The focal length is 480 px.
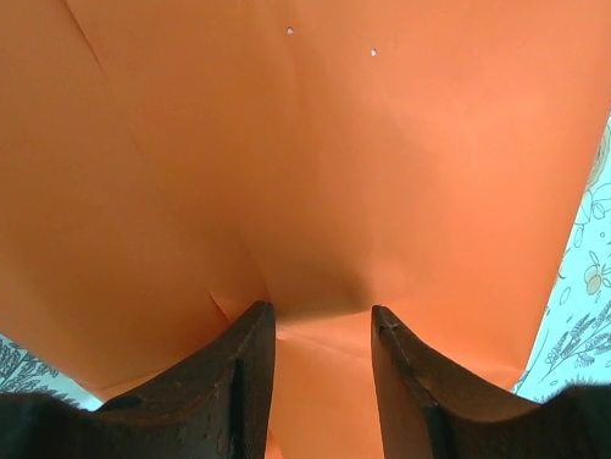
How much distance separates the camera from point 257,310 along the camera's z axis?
13.6 cm

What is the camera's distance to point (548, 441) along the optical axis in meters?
0.037

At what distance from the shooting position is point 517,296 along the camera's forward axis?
0.197 meters

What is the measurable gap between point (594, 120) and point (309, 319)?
0.142m

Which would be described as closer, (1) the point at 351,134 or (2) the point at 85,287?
(2) the point at 85,287

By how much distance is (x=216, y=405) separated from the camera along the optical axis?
74mm

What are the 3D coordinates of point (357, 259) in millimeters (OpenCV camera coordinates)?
(18, 10, 163)

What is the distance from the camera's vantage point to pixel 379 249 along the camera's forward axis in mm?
165

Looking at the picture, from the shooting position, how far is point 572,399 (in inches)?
1.33

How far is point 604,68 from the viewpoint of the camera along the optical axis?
0.188 m

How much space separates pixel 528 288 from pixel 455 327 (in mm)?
38

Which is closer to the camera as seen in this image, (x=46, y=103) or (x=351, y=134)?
(x=46, y=103)

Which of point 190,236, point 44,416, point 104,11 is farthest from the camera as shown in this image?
point 190,236

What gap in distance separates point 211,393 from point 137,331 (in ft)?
0.237

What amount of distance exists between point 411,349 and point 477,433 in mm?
55

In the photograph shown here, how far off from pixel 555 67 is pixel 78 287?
177 mm

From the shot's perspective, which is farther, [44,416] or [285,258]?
[285,258]

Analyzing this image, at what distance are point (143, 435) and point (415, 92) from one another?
13.8 cm

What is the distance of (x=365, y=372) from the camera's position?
0.174 m

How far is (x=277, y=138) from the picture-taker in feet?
0.467

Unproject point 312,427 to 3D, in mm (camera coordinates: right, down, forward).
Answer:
(3, 74, 175)

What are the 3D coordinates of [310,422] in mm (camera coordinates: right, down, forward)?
(2, 72, 174)

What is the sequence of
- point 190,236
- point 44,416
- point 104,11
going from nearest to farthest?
point 44,416 < point 104,11 < point 190,236
